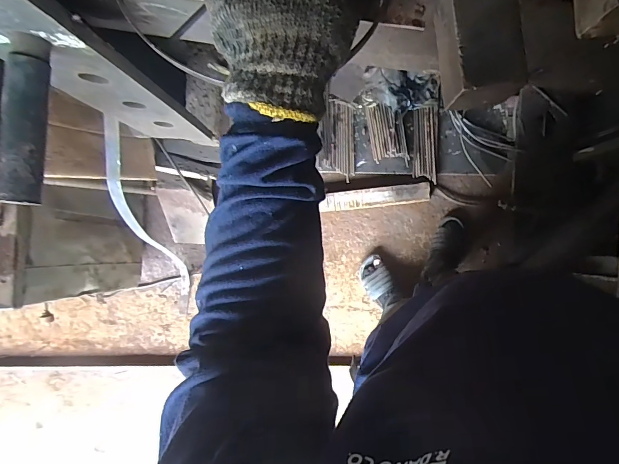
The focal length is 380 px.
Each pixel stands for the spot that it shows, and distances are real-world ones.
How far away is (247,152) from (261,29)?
8.3 cm

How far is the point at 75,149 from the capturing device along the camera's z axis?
0.86 m

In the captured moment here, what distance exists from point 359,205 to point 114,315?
0.93 m

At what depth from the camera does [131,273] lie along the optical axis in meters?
1.23

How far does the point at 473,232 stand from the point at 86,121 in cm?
114.0

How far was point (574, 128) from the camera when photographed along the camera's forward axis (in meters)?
0.81

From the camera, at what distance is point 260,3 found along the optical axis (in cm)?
25.4

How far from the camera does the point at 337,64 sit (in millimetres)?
282

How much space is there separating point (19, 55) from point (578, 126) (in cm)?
96.5

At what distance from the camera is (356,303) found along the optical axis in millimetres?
1294

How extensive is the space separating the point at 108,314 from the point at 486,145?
1.30 metres

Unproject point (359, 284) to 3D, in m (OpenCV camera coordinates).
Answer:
(0.174, 0.178, 1.288)

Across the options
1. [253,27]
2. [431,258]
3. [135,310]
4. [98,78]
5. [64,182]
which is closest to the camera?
[253,27]

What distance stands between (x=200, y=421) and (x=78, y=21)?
36.7cm

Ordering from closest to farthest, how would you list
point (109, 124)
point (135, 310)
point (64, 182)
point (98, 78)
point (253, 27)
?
point (253, 27)
point (98, 78)
point (109, 124)
point (64, 182)
point (135, 310)

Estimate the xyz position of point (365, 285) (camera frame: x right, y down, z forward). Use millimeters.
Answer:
(191, 179, 1264)

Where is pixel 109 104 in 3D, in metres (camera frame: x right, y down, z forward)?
(-0.286, -0.184, 0.572)

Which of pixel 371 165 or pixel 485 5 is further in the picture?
pixel 371 165

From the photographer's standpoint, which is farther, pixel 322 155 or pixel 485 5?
pixel 322 155

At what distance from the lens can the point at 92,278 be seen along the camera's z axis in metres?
1.05

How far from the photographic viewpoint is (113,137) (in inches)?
29.68

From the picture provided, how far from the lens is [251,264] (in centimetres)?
27.3

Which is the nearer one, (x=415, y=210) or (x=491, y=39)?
(x=491, y=39)
